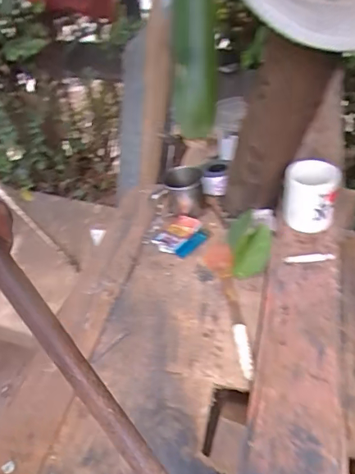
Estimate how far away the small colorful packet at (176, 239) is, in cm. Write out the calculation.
Edge pixels: (160, 251), (197, 219)
Actual span: about 9.3 cm
Span in the image = sqrt((197 - 160)^2 + (251 - 219)^2) = 49 px
Focal length: about 470 px
Distance from the camera = focal length * actual span / span in the image = 470 * 9.3 / 49 = 89.2 cm
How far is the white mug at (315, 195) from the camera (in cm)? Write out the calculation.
Edge pixels: (312, 158), (312, 233)
Actual span: about 12.9 cm
Span in the image = 233 - 158 = 75 px
Distance from the camera = focal length * actual span / span in the image = 470 * 12.9 / 75 = 80.8 cm
